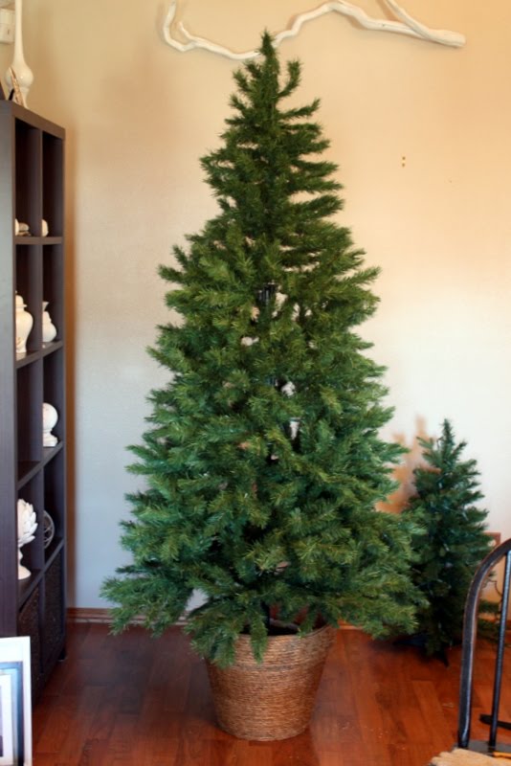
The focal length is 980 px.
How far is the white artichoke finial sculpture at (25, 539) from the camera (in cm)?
282.8
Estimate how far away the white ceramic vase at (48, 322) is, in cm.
314.1
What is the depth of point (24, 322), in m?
2.805
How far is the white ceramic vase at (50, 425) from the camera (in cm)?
317.2
